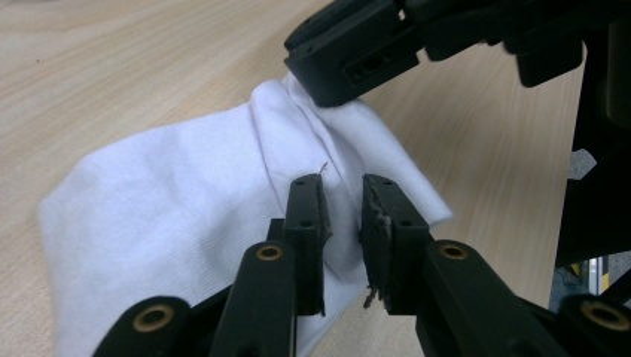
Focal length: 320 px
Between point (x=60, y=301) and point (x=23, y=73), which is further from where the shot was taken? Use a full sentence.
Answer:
Between point (x=23, y=73) and point (x=60, y=301), the one lying at greater depth is point (x=23, y=73).
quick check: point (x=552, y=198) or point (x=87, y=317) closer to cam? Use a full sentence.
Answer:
Between point (x=552, y=198) and point (x=87, y=317), the one that comes first in depth is point (x=87, y=317).
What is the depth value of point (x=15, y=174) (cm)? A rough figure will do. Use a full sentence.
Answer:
Point (x=15, y=174) appears at a camera distance of 10 cm.
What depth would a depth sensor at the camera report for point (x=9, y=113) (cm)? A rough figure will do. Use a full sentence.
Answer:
Seen from the camera, point (x=9, y=113) lies at a depth of 11 cm.
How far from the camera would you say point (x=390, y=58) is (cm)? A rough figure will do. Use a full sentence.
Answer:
Point (x=390, y=58) sits 10 cm from the camera.
